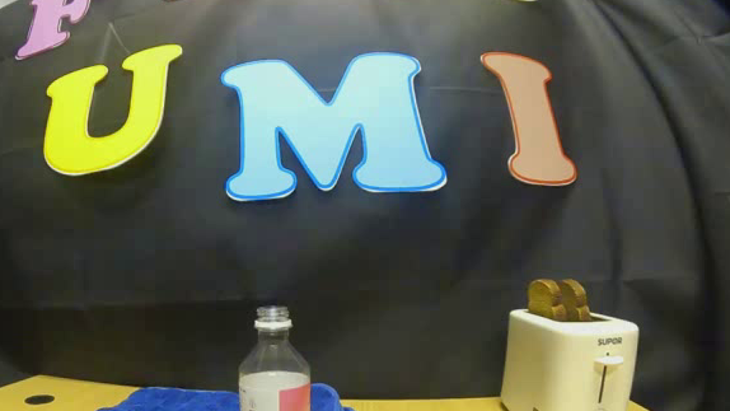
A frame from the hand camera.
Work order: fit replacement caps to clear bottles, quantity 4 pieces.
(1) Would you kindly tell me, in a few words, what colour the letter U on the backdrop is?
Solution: Bright yellow
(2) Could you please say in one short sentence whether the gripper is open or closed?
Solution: The gripper can't be seen in this photo, so I can't tell whether it is open or closed.
(3) Looking at this photo, would you say the spot at pixel x=538, y=264 is nearer to the camera than the toaster seen at x=567, y=376? Format: JSON
Solution: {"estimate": false}
(4) The spot at pixel x=165, y=82 — depth in centimeters? Round it. Format: JSON
Solution: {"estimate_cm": 65}
(5) What is the direct line distance between the spot at pixel x=185, y=386 and the toaster seen at x=567, y=376 in centimeters? Round it. Format: JSON
Solution: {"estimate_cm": 57}
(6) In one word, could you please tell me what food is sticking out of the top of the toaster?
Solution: Bread
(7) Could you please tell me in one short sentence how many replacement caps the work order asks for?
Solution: The work order asks for 4 pieces.
(8) What's the distance from my viewpoint to the spot at pixel x=102, y=82 in centimeters? Round it. Format: JSON
Solution: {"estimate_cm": 65}
